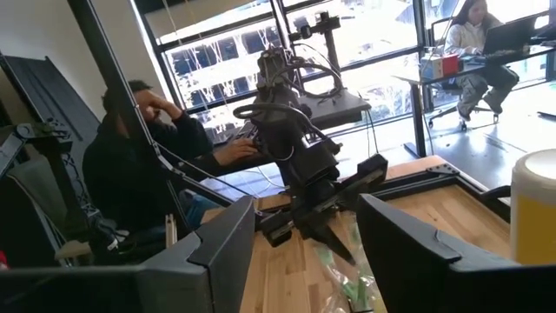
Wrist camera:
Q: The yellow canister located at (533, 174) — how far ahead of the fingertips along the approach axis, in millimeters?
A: Approximately 198 mm
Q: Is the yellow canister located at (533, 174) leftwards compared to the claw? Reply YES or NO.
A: NO
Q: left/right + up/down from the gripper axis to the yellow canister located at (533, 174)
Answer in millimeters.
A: Right 278 mm, down 77 mm
